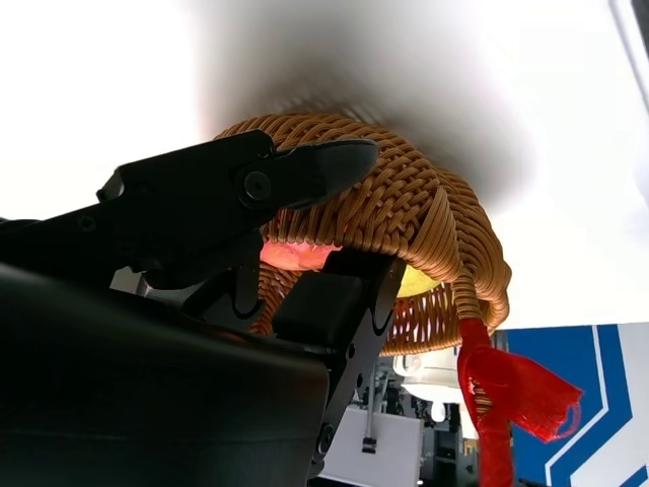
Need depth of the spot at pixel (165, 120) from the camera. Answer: 23.4cm
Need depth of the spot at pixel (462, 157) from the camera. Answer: 23.8cm
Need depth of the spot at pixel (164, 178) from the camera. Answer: 8.1cm
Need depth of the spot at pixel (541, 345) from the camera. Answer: 108.7cm
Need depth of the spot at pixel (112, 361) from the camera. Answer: 6.0cm
